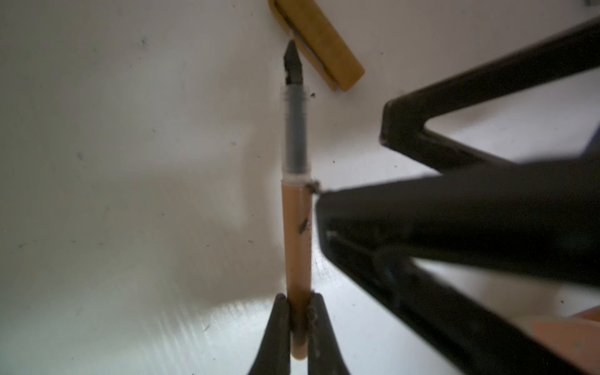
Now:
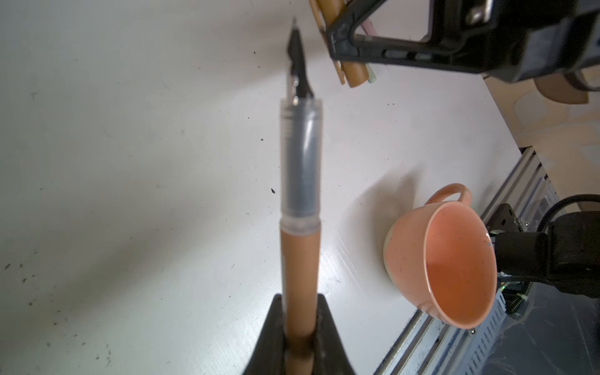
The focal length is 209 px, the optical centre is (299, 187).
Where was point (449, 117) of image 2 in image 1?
out of view
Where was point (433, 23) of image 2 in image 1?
moved
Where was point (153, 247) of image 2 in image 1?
[61, 272]
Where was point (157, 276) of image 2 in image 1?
[66, 323]
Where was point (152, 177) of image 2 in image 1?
[68, 132]
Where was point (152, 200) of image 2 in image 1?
[64, 182]
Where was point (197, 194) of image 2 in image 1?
[159, 186]
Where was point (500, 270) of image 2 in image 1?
out of view
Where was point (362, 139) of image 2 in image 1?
[525, 134]
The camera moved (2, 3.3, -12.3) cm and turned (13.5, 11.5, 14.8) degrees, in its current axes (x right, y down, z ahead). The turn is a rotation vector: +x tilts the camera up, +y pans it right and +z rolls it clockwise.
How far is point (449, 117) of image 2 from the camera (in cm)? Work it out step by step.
Match in image 1: out of view, so can't triangulate
Depth: about 38.0 cm
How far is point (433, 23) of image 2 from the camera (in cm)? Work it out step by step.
Match in image 1: it moved, so can't triangulate
Depth: about 11.7 cm
